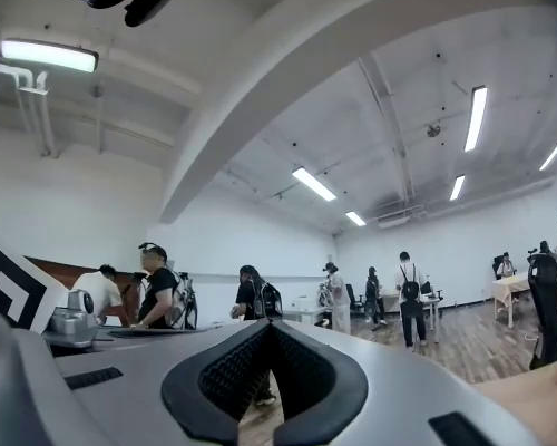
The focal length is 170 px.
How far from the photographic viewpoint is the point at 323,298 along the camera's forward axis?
3.07m

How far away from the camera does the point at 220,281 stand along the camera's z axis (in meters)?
2.54

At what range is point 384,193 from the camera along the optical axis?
398.5 centimetres

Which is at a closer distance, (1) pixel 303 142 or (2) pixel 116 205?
(2) pixel 116 205

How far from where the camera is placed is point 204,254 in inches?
95.60

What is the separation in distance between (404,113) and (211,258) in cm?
371.8

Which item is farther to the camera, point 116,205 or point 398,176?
point 398,176

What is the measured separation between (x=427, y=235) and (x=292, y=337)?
570.6 centimetres

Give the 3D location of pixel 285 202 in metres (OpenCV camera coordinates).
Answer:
(0.168, -0.477, 3.881)

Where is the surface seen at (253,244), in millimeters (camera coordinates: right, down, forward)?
(-485, 420, 3207)

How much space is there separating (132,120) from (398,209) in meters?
5.98

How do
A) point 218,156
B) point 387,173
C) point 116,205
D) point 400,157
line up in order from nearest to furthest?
point 218,156, point 116,205, point 400,157, point 387,173

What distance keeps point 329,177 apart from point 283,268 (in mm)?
2173

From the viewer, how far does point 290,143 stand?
2.50 meters

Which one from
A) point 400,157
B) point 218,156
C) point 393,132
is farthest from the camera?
point 400,157

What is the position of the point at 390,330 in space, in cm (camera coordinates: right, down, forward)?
(246.8, 227.9, 286.8)

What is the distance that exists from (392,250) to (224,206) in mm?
4818

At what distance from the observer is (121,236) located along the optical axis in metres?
1.57

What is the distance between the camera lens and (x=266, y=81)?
2.033ft

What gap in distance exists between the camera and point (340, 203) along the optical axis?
437.7cm

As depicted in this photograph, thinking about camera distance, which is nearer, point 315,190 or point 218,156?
point 218,156

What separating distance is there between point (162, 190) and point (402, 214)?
5.64m

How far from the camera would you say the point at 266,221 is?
364.1cm
